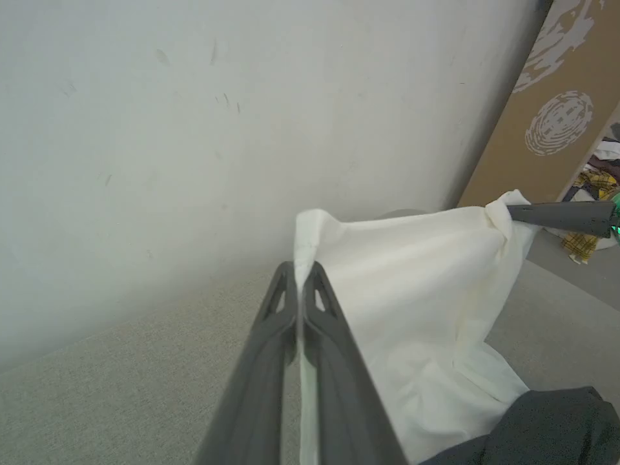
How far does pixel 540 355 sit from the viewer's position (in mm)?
374

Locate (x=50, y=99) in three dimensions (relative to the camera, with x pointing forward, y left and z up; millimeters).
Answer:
(308, 262, 134)

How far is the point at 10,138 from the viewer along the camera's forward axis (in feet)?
0.995

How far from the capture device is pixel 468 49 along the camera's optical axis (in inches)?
28.95

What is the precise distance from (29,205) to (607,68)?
112.3 cm

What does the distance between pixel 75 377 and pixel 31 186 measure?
8.28 inches

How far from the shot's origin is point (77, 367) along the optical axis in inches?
11.71

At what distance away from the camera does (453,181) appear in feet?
3.633

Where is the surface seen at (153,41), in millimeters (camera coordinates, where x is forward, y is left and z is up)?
(339, 172, 210)

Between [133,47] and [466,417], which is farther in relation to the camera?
[133,47]

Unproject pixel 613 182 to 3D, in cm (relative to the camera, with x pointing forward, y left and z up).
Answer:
(110.9, -110.3, 18.1)

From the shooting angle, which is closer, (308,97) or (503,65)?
(308,97)

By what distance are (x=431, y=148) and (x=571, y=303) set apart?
1.742 feet

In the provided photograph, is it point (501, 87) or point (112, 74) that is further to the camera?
point (501, 87)

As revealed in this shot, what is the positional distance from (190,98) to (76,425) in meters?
0.360

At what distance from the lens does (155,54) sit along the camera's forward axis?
34.6cm

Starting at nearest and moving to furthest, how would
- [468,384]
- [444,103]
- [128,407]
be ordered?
[128,407]
[468,384]
[444,103]

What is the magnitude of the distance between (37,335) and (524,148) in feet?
3.767

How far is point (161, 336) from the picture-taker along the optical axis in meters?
0.335

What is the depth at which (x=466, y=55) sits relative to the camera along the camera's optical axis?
74.3 cm

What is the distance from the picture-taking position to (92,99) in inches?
13.05

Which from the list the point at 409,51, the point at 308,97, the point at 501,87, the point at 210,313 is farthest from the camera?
the point at 501,87

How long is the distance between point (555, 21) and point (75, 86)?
1023mm
